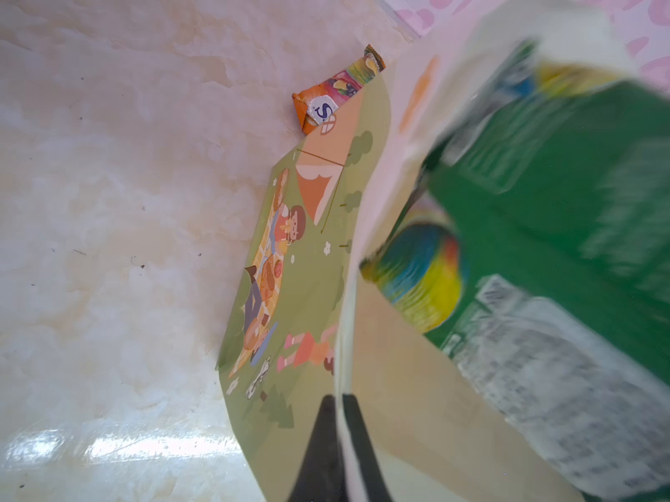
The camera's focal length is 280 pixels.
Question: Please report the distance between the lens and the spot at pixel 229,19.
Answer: Around 29.1 centimetres.

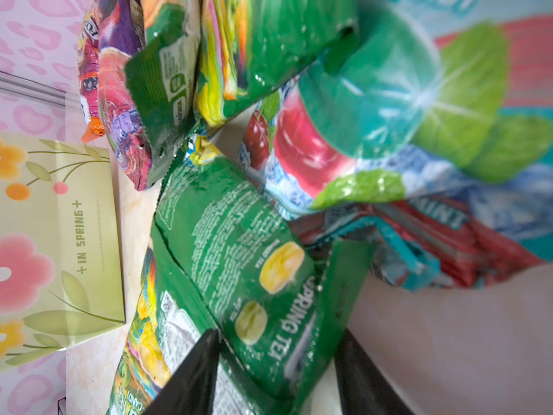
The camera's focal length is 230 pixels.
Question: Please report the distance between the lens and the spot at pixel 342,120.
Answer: Around 6.2 centimetres.

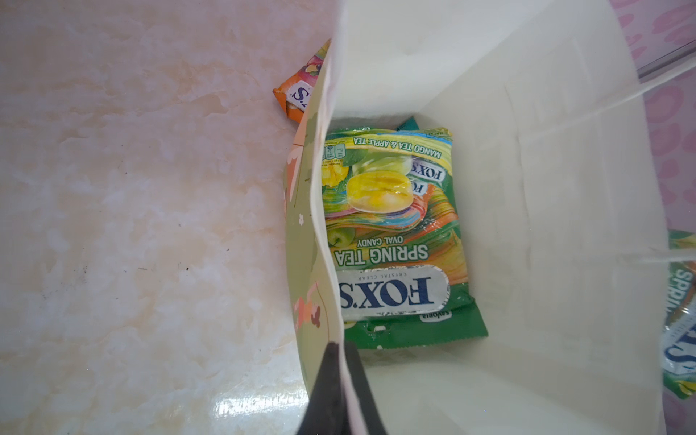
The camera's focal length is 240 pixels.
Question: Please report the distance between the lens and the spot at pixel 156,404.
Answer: Around 25.2 centimetres.

